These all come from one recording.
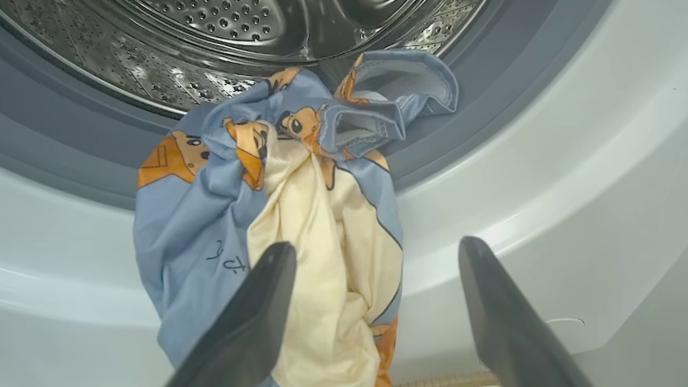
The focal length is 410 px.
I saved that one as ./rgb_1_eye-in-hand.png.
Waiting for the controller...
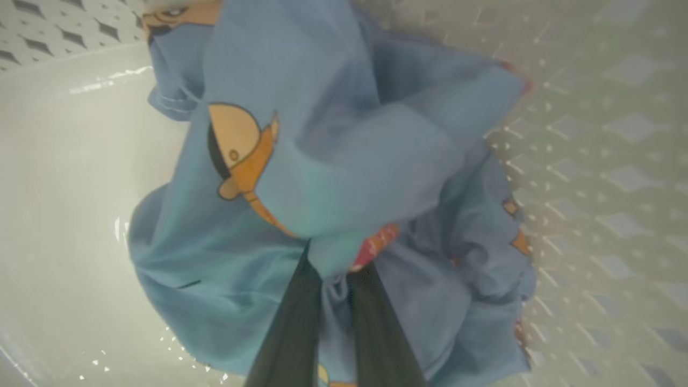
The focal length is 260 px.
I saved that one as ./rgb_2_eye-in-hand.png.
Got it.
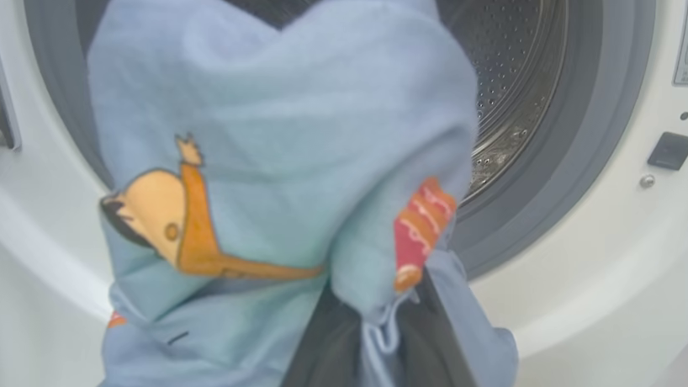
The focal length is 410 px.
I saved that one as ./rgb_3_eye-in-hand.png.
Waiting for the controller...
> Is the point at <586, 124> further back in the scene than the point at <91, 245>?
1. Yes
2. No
2
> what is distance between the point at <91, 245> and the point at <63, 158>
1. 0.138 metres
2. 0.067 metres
2
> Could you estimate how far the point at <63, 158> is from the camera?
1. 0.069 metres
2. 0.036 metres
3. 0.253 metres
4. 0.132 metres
3
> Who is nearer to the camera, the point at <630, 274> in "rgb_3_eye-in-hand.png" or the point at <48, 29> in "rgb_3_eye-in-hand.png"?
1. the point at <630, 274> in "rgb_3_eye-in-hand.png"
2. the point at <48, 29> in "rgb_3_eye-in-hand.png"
2
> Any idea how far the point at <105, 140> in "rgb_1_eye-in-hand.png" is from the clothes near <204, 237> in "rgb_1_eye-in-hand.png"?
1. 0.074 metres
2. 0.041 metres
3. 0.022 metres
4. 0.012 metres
1
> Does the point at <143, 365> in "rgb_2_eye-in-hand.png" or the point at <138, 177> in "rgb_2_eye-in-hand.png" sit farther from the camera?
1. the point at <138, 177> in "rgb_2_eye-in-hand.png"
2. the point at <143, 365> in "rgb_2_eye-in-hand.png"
2
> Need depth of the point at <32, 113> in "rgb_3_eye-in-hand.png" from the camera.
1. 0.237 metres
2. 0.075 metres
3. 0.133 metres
1
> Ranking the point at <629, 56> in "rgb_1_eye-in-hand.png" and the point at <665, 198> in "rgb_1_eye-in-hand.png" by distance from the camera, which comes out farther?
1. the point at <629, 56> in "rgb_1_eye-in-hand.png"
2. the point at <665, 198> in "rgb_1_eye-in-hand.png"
2
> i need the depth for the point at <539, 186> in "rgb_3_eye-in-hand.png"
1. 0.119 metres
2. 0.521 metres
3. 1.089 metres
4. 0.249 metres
4
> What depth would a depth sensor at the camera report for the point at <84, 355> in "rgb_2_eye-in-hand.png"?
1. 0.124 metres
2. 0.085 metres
1
